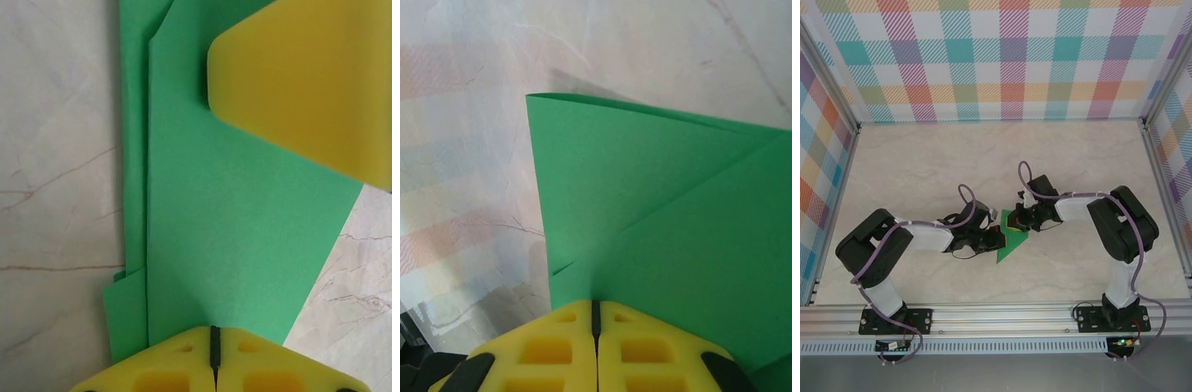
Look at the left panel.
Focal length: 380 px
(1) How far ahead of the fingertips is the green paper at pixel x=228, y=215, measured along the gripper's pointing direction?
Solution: It's 1.0 cm.
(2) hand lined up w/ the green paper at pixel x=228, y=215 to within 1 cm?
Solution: No.
